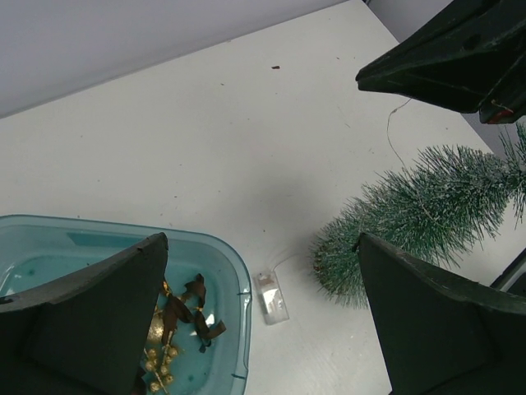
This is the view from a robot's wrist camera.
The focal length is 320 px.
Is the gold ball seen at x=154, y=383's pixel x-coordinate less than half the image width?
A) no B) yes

B) yes

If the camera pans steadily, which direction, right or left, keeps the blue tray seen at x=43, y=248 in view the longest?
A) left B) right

A) left

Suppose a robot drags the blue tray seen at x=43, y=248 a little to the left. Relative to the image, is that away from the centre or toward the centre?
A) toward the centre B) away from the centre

B) away from the centre

